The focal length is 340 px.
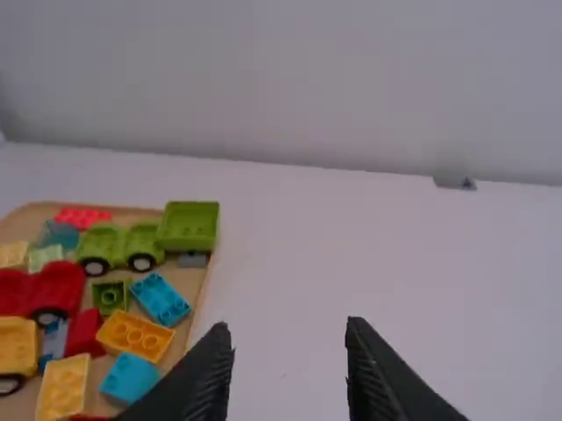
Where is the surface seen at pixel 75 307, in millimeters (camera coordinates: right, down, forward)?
(-205, 90, 327)

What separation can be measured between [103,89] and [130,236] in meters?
0.279

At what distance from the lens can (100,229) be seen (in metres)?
0.391

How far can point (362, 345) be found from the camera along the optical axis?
0.249ft

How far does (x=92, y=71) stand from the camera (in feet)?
1.675

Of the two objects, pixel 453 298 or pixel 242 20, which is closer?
pixel 453 298

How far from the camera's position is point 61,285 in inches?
13.15

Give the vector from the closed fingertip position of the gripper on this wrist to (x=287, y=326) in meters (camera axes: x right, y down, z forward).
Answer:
(-0.002, 0.080, 0.251)

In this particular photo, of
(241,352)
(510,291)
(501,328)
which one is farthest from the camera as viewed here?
(510,291)

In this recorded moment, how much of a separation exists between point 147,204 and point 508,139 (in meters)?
0.571

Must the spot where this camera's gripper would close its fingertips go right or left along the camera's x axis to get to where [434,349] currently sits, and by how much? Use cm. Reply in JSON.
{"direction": "right", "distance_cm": 14.3}

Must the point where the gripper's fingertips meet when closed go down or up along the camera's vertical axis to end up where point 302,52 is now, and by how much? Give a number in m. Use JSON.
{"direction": "up", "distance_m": 0.264}

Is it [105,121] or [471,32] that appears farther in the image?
[105,121]

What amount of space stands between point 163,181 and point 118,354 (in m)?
0.283

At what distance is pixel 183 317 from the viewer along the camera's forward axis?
330 mm

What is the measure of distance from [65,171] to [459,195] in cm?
61.4

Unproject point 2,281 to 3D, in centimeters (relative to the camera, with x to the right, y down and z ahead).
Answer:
(-27.8, 6.5, 32.9)

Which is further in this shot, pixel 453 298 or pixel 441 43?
pixel 441 43

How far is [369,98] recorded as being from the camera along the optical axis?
0.523 metres

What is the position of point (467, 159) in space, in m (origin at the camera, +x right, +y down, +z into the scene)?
(0.305, -0.093, 0.580)

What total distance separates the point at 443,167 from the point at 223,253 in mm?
409

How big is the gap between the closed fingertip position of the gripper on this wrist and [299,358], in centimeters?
24.8

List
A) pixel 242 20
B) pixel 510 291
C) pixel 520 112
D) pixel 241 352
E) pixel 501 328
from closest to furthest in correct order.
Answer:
pixel 241 352 < pixel 501 328 < pixel 510 291 < pixel 242 20 < pixel 520 112

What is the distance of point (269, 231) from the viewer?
17.69 inches

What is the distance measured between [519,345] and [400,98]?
36.2 cm

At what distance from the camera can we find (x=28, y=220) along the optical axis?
0.428m

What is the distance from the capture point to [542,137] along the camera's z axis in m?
0.549
